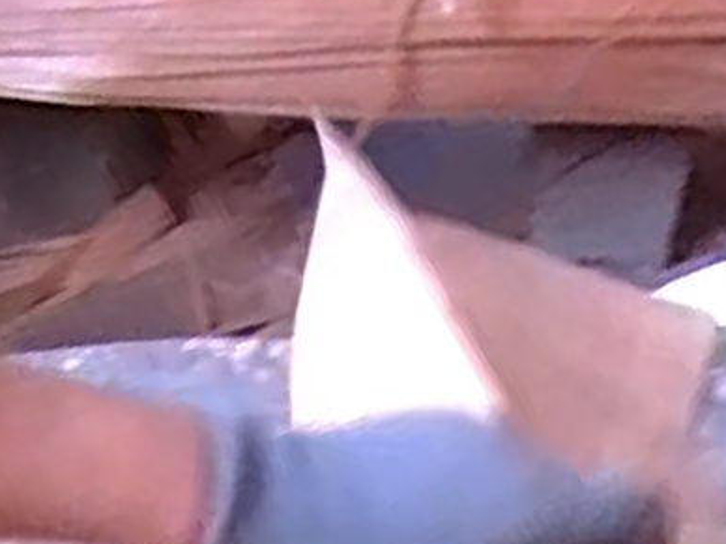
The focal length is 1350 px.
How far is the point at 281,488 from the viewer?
405 millimetres

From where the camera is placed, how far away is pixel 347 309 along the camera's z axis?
30.76 inches

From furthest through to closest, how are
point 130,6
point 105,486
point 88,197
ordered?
point 88,197 > point 130,6 > point 105,486

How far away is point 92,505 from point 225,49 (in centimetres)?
114.2

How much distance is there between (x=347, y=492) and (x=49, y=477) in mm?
88

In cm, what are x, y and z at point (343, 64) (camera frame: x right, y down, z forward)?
(-2.4, -22.8, 148.7)

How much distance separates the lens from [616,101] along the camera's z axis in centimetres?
153.2

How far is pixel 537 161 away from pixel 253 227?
413mm

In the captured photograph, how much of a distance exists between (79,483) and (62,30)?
3.782 feet

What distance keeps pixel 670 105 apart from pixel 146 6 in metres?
0.579

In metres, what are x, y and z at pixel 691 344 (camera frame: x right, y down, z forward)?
(0.186, 0.041, 0.824)

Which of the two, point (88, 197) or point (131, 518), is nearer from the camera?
point (131, 518)

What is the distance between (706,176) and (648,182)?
3.05 inches

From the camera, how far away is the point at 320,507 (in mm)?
407

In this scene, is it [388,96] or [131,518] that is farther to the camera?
[388,96]

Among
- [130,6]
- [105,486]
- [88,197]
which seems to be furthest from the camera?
[88,197]

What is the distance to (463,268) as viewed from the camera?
2.895 ft

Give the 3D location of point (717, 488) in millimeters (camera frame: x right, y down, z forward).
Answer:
(177, 110, 731)

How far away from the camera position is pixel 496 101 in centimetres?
152.4

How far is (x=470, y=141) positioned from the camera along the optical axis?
5.872 feet

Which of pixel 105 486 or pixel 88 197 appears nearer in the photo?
pixel 105 486

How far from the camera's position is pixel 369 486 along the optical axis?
0.410 metres

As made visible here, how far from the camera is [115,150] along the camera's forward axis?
2.083m
